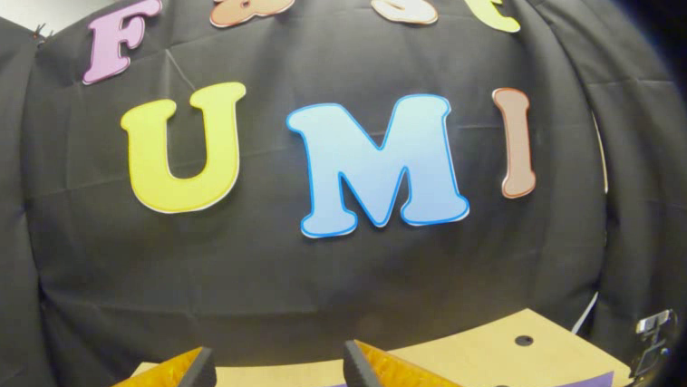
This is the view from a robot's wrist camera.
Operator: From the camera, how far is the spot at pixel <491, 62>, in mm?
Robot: about 775 millimeters
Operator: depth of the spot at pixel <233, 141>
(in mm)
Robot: about 678 millimeters
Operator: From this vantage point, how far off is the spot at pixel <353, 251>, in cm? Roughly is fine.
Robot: about 67 centimeters
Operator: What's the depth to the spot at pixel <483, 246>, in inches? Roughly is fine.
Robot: about 28 inches
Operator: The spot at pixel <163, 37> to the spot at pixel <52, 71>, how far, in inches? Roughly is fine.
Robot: about 22 inches
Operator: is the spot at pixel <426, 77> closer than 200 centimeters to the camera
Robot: yes
